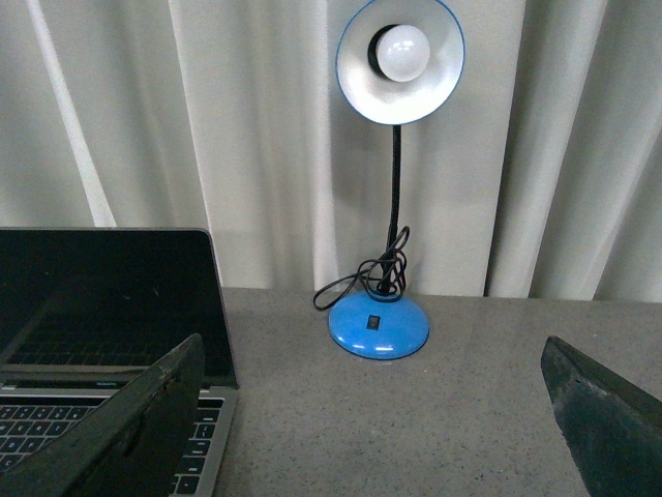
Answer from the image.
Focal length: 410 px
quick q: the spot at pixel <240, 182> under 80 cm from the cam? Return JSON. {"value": true}
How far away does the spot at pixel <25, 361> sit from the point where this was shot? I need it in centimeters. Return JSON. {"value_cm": 44.4}
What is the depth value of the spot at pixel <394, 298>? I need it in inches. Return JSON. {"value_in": 22.2}
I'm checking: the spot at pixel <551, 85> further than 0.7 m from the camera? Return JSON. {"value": false}
